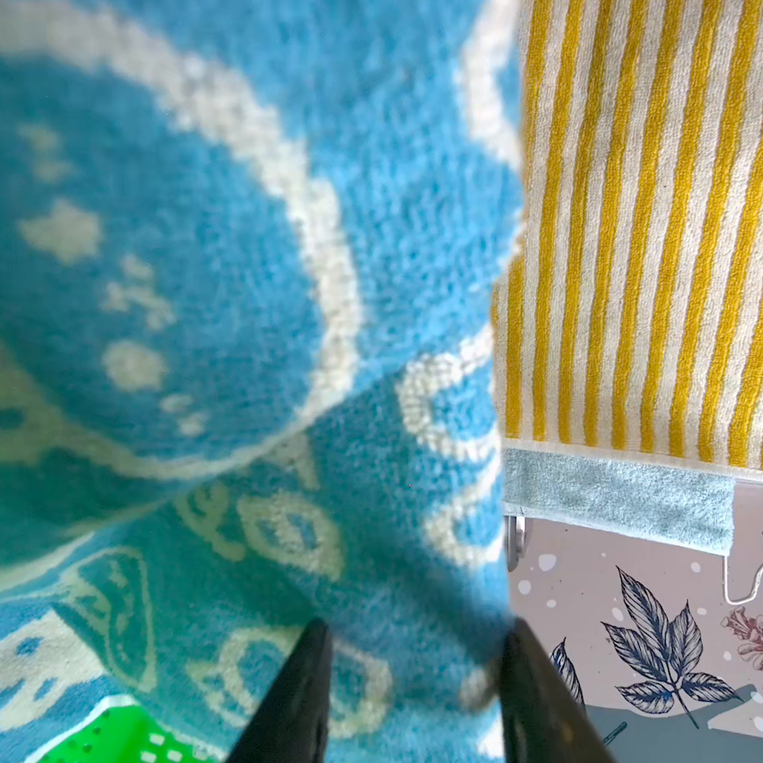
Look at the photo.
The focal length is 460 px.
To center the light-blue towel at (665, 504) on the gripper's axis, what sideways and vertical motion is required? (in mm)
It's 233 millimeters to the right and 203 millimeters down.
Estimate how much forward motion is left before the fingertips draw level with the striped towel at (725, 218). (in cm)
The striped towel at (725, 218) is 17.0 centimeters ahead.
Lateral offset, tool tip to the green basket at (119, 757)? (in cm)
14.8 centimeters to the left or so.
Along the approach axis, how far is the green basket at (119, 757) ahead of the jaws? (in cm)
Approximately 6.3 centimeters.
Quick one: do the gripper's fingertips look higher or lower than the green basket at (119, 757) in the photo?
In the photo, the gripper's fingertips appear higher than the green basket at (119, 757).
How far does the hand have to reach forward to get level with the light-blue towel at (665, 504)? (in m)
Still 0.269 meters.
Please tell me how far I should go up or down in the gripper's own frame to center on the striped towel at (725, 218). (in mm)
For the arm to point straight at the striped towel at (725, 218), its up/down shift in the tool frame is 52 millimeters up.
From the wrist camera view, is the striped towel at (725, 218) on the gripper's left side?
no
